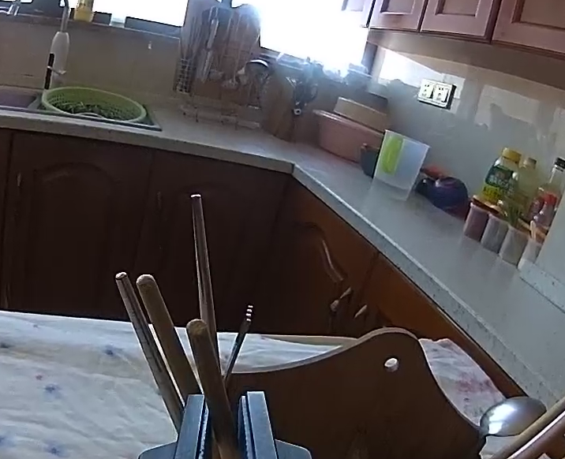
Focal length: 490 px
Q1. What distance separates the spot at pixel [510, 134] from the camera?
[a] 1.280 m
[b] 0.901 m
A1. [a]

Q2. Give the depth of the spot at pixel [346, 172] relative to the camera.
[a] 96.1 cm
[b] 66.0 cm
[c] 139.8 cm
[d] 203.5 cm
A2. [c]

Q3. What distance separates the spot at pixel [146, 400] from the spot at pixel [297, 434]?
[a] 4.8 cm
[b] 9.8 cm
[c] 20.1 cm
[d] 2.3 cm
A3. [c]

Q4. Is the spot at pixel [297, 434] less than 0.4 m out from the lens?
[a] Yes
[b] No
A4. [a]

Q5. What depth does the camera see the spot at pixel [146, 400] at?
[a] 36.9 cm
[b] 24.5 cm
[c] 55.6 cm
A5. [a]

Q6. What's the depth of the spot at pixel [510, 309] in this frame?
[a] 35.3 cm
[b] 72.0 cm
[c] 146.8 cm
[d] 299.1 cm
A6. [b]

